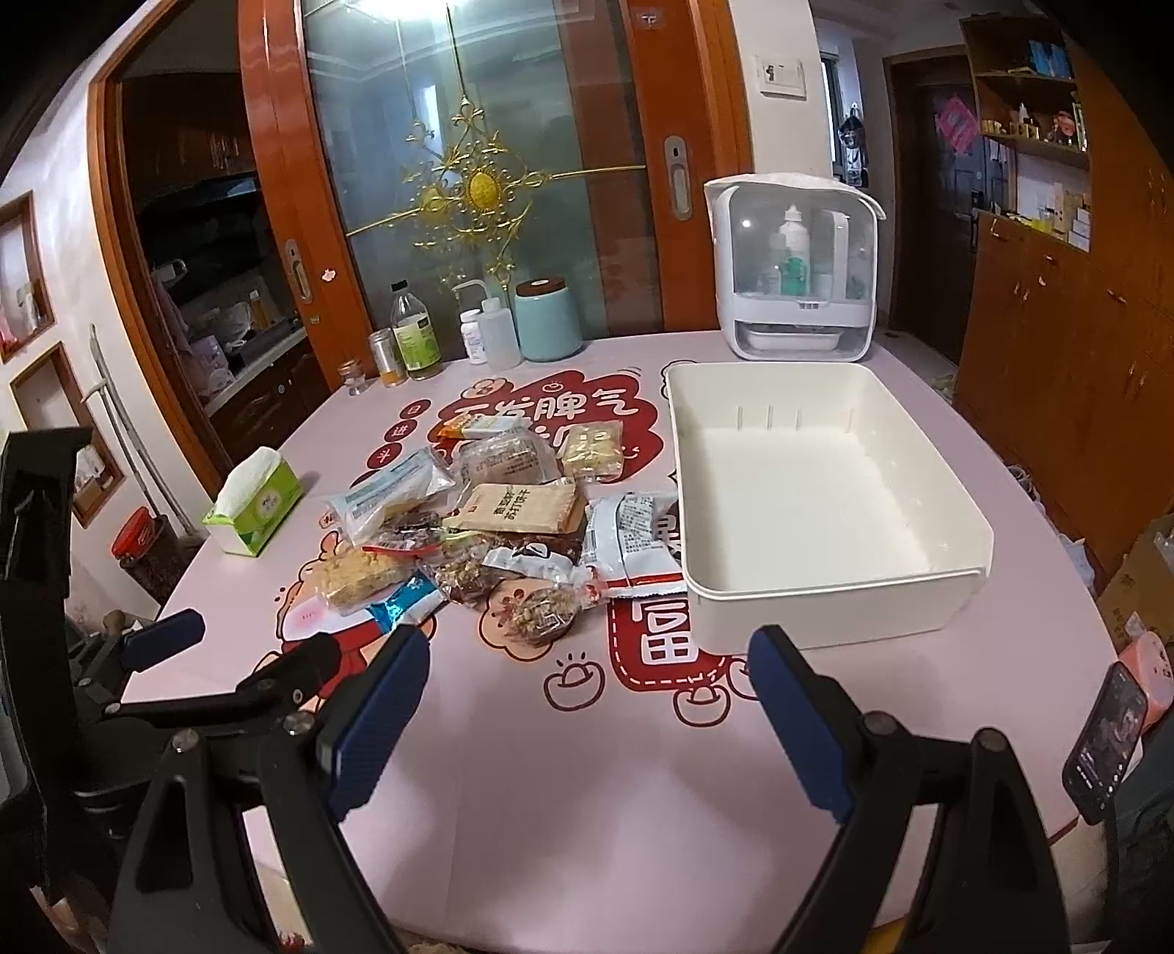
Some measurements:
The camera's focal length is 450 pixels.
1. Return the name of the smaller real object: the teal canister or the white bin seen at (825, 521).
the teal canister
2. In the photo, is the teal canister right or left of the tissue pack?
right
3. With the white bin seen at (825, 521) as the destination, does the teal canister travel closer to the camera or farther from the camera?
closer
